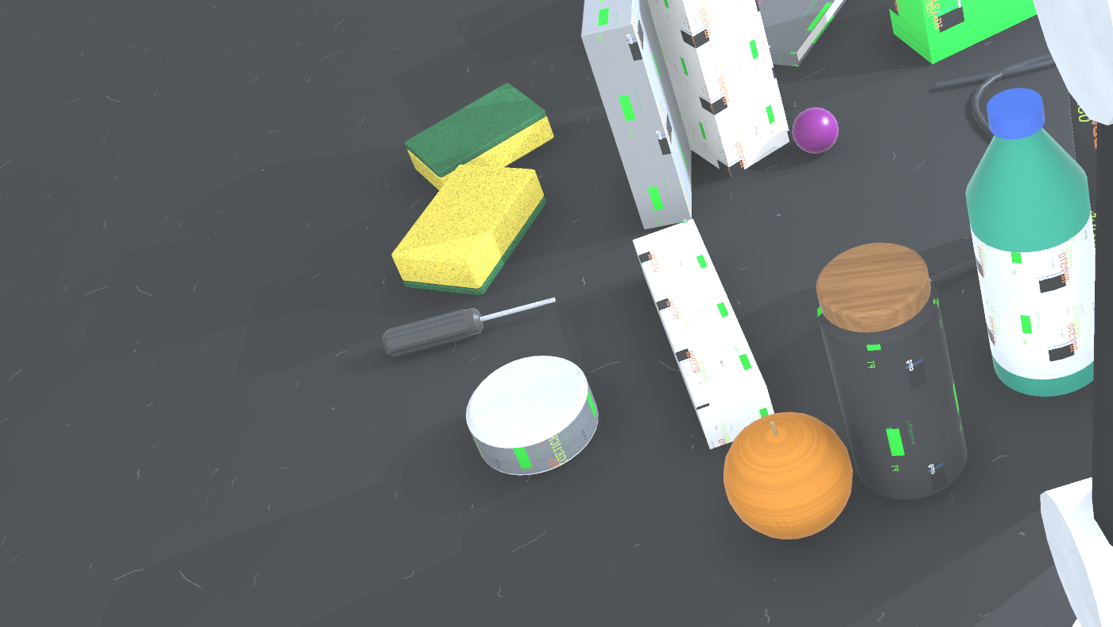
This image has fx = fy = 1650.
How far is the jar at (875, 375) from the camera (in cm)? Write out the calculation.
Real size ≈ 6.5 cm
Opposite edges: (835, 385), (949, 357)
Size in the image = √((949 - 835)² + (385 - 357)²) = 117 px
Depth = focal length · real size / size in the image = 1650 · 6.5 / 117 = 91.7 cm
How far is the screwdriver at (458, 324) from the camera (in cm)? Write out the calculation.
Real size ≈ 13.1 cm
Opposite edges: (383, 345), (554, 299)
Size in the image = √((554 - 383)² + (345 - 299)²) = 177 px
Depth = focal length · real size / size in the image = 1650 · 13.1 / 177 = 122.1 cm
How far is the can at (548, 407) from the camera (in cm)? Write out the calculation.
Real size ≈ 8.3 cm
Opposite edges: (475, 440), (590, 389)
Size in the image = √((590 - 475)² + (440 - 389)²) = 126 px
Depth = focal length · real size / size in the image = 1650 · 8.3 / 126 = 108.7 cm
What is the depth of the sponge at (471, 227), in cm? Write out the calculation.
Real size ≈ 12.2 cm
Opposite edges: (426, 289), (517, 167)
Size in the image = √((517 - 426)² + (289 - 167)²) = 152 px
Depth = focal length · real size / size in the image = 1650 · 12.2 / 152 = 132.4 cm
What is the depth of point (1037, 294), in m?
0.958
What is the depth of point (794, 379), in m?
1.086
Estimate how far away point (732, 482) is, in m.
0.962
